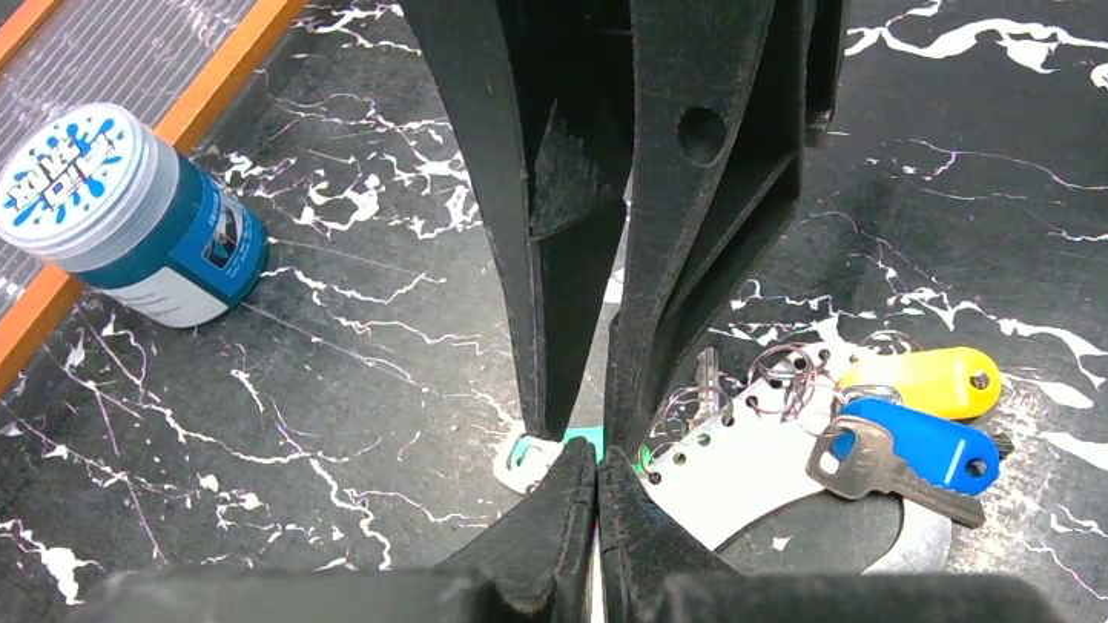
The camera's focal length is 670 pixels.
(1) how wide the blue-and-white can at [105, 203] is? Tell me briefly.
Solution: Somewhere near 6.1 cm.
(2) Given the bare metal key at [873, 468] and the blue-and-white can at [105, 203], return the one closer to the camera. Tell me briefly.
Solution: Should be the bare metal key.
